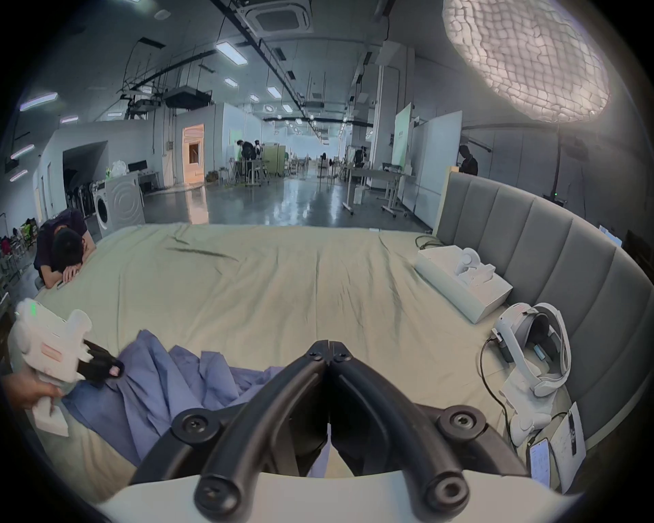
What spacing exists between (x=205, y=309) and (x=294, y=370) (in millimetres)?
399

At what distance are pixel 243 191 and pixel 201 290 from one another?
183.06 inches

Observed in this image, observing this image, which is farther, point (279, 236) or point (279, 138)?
point (279, 138)

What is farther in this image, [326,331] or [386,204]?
[386,204]

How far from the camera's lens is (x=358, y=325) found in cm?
38.8

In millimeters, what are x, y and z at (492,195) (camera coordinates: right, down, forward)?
(602, -239, 508)

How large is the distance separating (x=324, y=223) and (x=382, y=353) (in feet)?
7.56

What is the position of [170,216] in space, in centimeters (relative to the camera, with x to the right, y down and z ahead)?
(-278.5, -81.2, 268.2)

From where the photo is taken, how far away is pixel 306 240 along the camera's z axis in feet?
2.44

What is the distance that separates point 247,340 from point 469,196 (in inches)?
35.73

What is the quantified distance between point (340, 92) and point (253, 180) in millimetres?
4731

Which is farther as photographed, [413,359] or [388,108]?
[388,108]

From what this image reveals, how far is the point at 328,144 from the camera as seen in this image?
608.5 cm

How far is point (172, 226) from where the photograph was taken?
2.677ft

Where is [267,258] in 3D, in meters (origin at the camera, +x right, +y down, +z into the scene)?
(-0.189, -0.010, 0.598)

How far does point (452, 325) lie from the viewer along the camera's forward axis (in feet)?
1.27

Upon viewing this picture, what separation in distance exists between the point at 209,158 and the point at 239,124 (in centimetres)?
171.7

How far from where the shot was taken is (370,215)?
10.135 ft

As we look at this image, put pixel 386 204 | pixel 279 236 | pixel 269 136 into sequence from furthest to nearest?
pixel 269 136 → pixel 386 204 → pixel 279 236

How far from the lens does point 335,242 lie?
2.454ft

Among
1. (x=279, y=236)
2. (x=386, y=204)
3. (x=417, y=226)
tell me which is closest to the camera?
(x=279, y=236)

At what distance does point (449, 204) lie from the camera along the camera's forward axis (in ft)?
2.57

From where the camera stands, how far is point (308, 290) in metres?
0.47
